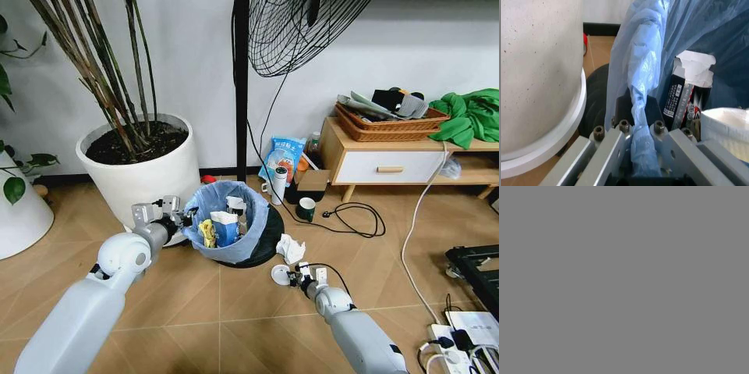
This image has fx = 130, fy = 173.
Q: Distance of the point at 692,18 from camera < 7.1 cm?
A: nope
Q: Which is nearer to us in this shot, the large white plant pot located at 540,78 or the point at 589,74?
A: large white plant pot located at 540,78
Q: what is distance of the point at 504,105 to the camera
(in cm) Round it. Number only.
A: 18
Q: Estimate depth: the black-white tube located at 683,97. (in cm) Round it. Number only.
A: 19
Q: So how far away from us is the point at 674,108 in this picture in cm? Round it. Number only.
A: 19
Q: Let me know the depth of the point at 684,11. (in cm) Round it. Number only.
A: 16
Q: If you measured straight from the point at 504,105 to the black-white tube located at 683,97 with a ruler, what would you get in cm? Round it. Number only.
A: 26
